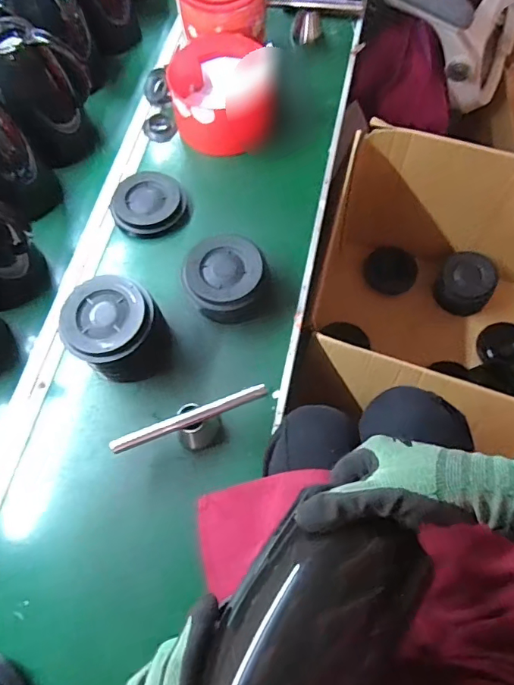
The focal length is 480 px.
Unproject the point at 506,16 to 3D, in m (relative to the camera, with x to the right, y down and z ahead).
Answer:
(0.665, -0.871, 1.268)

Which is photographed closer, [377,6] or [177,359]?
[177,359]

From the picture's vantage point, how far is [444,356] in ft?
3.583

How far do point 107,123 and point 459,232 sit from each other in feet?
2.517

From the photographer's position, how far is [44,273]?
764 mm

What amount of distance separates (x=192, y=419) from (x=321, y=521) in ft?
0.918

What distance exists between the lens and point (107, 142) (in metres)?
0.865

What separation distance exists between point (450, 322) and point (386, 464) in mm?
840

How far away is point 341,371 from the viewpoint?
2.436ft

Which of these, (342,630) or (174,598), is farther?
(174,598)

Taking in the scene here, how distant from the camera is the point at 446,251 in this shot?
3.643ft

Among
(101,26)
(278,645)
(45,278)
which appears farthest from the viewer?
(101,26)

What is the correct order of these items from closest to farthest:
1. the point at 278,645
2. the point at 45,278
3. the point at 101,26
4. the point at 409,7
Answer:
the point at 278,645 < the point at 45,278 < the point at 101,26 < the point at 409,7

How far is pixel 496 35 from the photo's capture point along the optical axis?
1.329m

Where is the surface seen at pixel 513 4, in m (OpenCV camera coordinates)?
(0.673, -0.888, 1.247)

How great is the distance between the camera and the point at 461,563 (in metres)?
0.491

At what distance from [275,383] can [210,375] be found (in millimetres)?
96

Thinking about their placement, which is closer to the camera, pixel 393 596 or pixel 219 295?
pixel 393 596

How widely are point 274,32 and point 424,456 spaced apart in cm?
97.2

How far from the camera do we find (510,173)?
0.910 meters

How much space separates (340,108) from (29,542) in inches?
33.79

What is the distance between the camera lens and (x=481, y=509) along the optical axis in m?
0.331

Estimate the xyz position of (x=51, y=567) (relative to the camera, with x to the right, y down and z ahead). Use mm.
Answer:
(-253, 279, 587)
